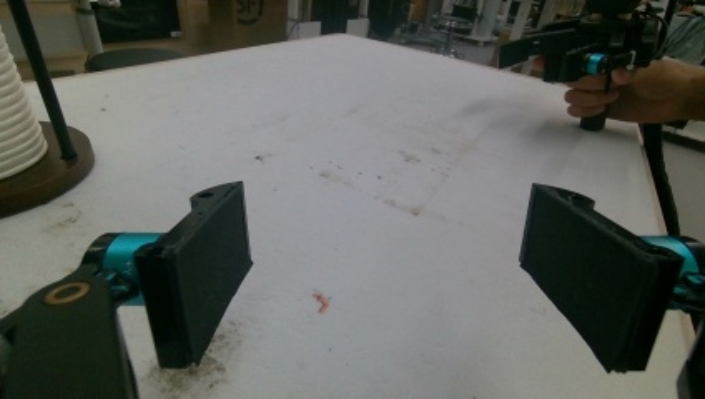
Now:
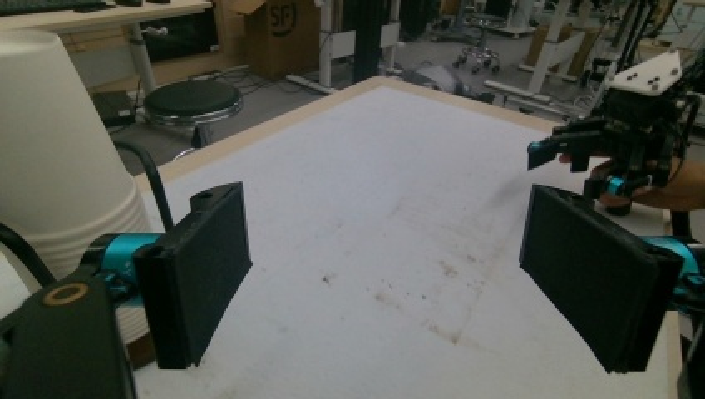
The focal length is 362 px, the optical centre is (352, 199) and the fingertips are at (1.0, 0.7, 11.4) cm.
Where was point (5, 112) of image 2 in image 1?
out of view
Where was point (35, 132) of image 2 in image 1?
out of view
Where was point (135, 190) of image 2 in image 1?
out of view
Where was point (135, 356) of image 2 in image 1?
out of view
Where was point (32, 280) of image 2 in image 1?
out of view
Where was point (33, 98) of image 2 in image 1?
out of view
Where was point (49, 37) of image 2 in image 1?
out of view
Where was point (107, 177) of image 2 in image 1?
out of view
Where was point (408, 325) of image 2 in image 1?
[358, 197]
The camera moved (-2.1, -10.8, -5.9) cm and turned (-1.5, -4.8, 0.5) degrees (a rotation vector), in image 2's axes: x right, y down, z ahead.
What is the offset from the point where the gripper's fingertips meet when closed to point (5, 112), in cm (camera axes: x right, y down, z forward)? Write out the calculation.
Same point in image 1: out of view, so can't triangulate
Estimated depth ≈ 15.9 cm
Right of the camera ≈ -15.4 cm
Down from the camera ≈ -3.9 cm
From the fingertips = (right, down, depth) - fingertips = (-15.4, -3.9, 15.9) - (1.0, 0.7, 11.4) = (-16.4, -4.6, 4.5) cm
Would closing now pinch that exact spot? no
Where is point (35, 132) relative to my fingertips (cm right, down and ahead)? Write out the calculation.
Same point in image 1: out of view, so can't triangulate
Estimated depth ≈ 16.8 cm
Right of the camera ≈ -14.9 cm
Down from the camera ≈ -3.2 cm
From the fingertips = (right, down, depth) - fingertips = (-14.9, -3.2, 16.8) - (1.0, 0.7, 11.4) = (-15.9, -3.9, 5.4) cm
Would closing now pinch that exact spot? no
